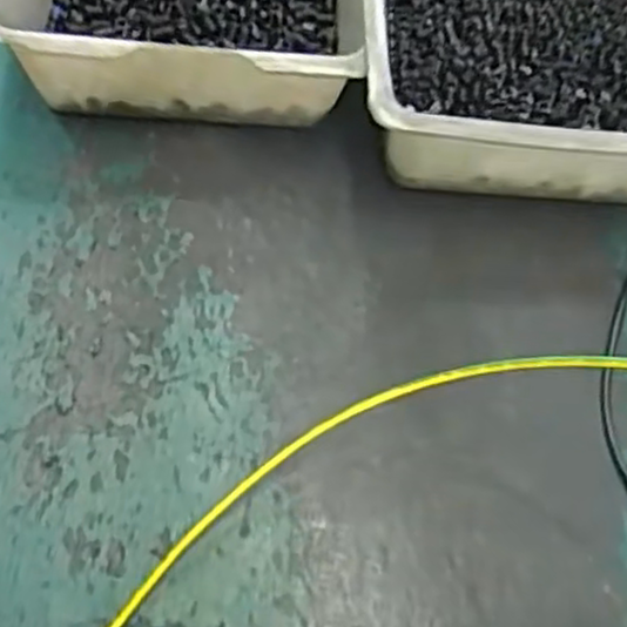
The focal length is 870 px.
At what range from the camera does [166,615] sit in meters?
0.26

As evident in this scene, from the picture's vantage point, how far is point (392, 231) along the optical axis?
12.65 inches

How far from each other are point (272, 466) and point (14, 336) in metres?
0.10

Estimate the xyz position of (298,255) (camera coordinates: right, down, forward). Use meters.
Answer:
(-0.006, -0.021, 0.317)

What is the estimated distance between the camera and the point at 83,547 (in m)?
0.27

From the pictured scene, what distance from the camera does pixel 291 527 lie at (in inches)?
10.76

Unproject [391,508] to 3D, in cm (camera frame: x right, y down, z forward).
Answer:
(2.4, 6.2, 27.9)

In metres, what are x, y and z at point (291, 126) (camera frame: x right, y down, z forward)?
(-0.009, -0.073, 0.336)

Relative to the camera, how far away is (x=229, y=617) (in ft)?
0.86

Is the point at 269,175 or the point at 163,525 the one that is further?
the point at 269,175

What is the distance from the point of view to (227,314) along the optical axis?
30.4cm

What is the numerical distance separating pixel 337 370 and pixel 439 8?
0.499 ft

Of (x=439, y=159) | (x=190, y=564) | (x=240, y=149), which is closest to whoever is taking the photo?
(x=190, y=564)

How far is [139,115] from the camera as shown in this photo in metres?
0.33

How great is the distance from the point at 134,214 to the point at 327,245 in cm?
7.2

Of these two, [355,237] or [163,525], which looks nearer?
[163,525]

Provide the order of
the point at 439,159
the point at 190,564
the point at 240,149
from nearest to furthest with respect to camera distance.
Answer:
1. the point at 190,564
2. the point at 439,159
3. the point at 240,149

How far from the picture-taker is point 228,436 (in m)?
0.28

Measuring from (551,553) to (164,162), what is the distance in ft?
0.64

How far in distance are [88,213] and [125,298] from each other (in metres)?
0.04

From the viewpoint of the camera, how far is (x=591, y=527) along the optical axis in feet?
0.92

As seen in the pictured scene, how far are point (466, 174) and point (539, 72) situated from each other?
0.06 m

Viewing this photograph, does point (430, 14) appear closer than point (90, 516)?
No
